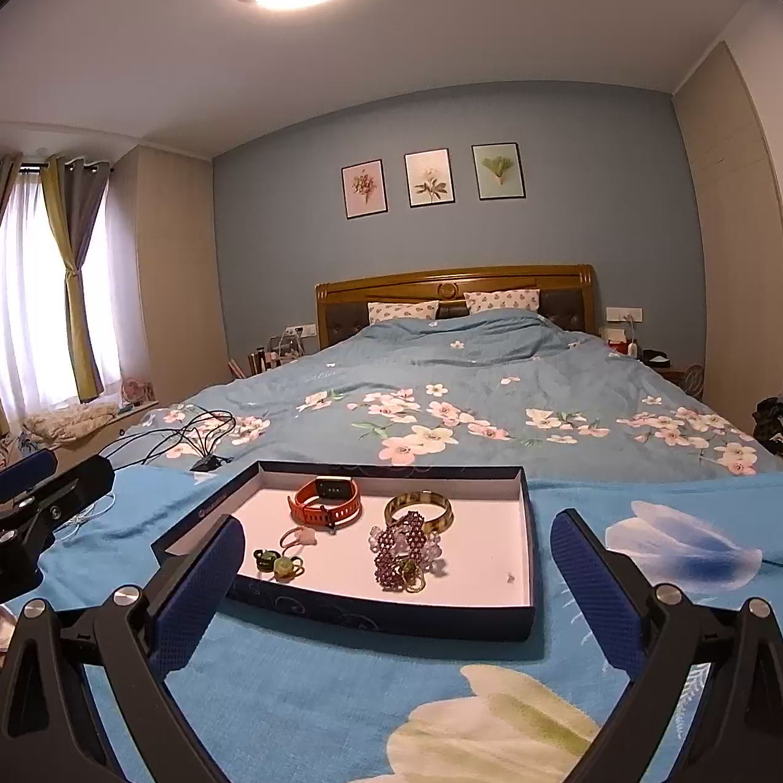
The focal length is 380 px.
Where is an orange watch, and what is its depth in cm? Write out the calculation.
Location: (326, 487)
Edge pixels: (288, 504), (361, 504)
Span in the image = 361 - 288 = 73 px
Physical span ~ 7.0 cm
Depth = focal length * physical span / span in the image = 380 * 7.0 / 73 = 36.4 cm
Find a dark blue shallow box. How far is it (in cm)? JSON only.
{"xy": [480, 593], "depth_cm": 23.6}
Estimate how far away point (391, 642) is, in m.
0.203
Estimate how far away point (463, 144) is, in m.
1.944
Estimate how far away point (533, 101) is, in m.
1.702
